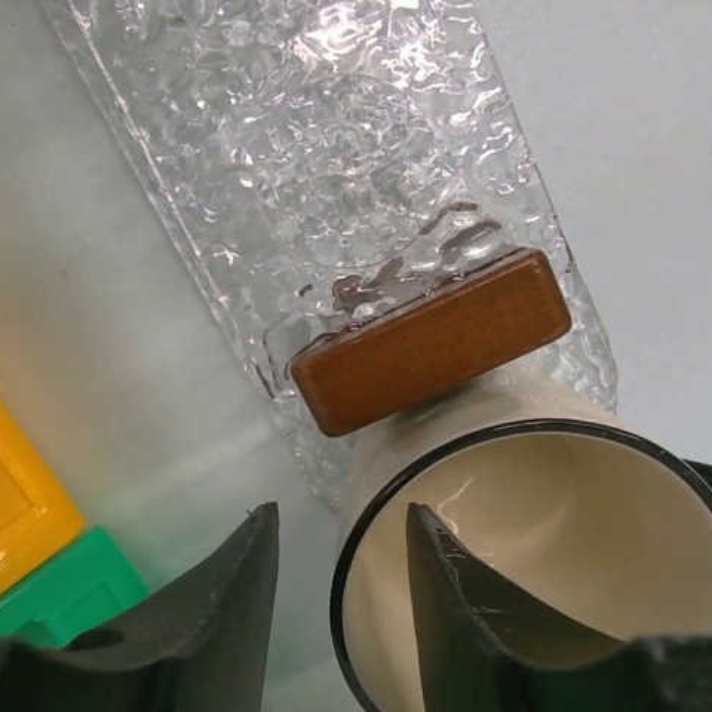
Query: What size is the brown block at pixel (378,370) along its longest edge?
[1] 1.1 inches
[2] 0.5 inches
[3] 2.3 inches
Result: [3]
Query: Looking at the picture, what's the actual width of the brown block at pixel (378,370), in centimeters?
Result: 1.9 centimeters
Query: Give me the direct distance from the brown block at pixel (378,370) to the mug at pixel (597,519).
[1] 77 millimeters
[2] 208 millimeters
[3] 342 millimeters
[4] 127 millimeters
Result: [1]
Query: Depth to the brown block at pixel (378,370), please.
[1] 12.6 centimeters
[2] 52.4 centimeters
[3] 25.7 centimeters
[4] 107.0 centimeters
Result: [1]
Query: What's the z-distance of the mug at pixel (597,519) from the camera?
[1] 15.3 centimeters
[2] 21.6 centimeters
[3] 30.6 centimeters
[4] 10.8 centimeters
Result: [1]
